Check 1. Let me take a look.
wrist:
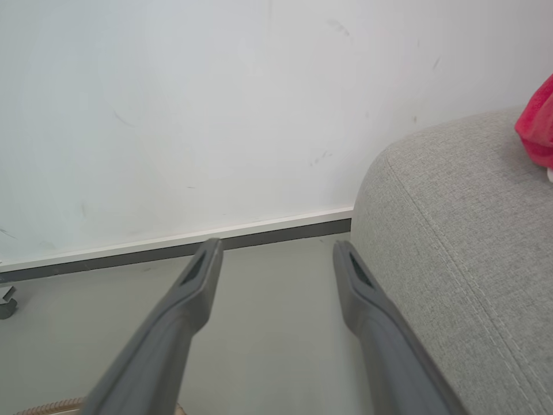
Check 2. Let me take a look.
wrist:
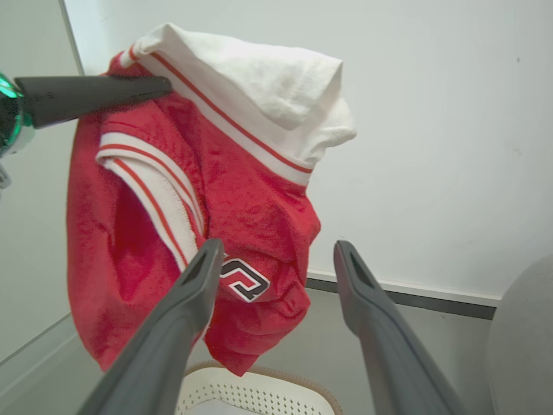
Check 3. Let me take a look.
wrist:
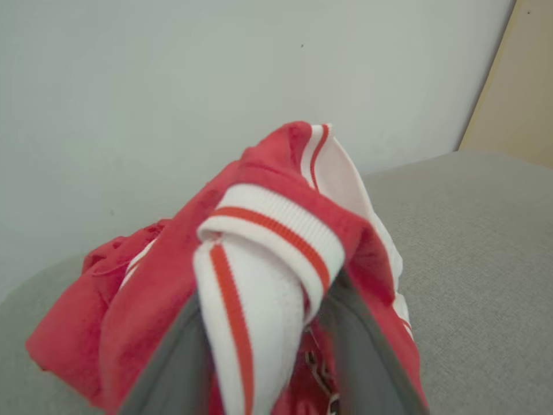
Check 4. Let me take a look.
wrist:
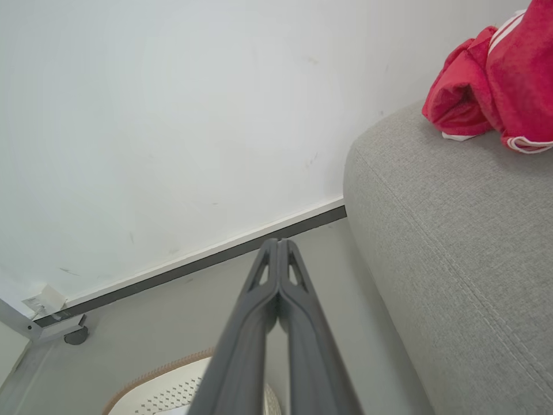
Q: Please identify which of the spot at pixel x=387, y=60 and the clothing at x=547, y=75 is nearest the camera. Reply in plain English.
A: Comparing the spot at pixel x=387, y=60 and the clothing at x=547, y=75, the smaller distance from the camera belongs to the clothing at x=547, y=75.
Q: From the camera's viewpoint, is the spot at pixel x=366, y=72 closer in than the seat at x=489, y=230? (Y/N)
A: N
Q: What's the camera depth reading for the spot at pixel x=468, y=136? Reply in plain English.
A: The spot at pixel x=468, y=136 lies at roughly 29.4 cm from the camera.
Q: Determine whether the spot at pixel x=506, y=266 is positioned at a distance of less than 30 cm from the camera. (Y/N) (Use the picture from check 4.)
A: Y
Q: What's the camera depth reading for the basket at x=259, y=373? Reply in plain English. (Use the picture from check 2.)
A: Seen from the camera, the basket at x=259, y=373 lies at a depth of 47.2 cm.
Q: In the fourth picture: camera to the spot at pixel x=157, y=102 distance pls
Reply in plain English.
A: The distance from the camera to the spot at pixel x=157, y=102 is 64.7 cm.
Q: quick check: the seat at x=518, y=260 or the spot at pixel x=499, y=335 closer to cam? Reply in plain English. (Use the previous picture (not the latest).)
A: Looking at the seat at x=518, y=260 and the spot at pixel x=499, y=335, what sits nearer the lens is the spot at pixel x=499, y=335.
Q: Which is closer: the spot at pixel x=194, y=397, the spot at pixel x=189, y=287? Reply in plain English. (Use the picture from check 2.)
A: Of the spot at pixel x=194, y=397 and the spot at pixel x=189, y=287, the lower depth value goes to the spot at pixel x=189, y=287.
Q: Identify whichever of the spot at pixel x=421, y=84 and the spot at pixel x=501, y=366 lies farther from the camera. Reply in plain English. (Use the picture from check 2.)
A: Checking the spot at pixel x=421, y=84 against the spot at pixel x=501, y=366, the farther from the camera turns out to be the spot at pixel x=421, y=84.
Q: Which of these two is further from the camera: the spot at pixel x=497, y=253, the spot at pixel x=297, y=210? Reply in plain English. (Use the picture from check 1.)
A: Of the pair the spot at pixel x=497, y=253 and the spot at pixel x=297, y=210, the one farther out is the spot at pixel x=297, y=210.
